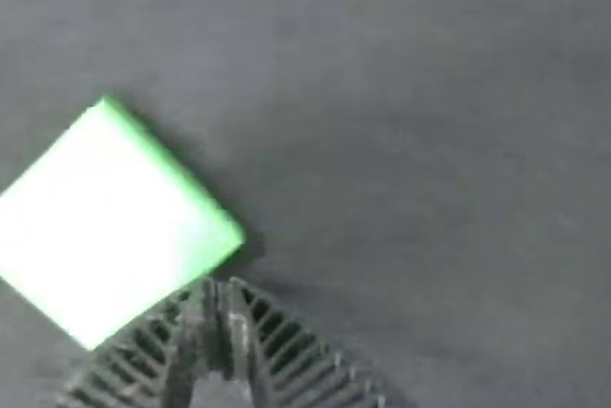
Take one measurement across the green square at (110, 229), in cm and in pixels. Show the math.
Physical size ≈ 3.9 cm
Edges: (33, 305), (179, 163)
Size in pixels = √((179 − 33)² + (305 − 163)²) = 204 px
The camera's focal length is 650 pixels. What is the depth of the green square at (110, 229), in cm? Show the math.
Distance from the camera = focal length × physical size ÷ size in pixels = 650 × 3.9 ÷ 204 = 12.4 cm
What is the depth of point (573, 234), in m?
0.13
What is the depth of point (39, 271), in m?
0.12
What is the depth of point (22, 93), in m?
0.12
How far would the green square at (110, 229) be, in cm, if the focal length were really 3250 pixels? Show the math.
Distance from the camera = focal length × physical size ÷ size in pixels = 3250 × 3.9 ÷ 204 = 62.1 cm
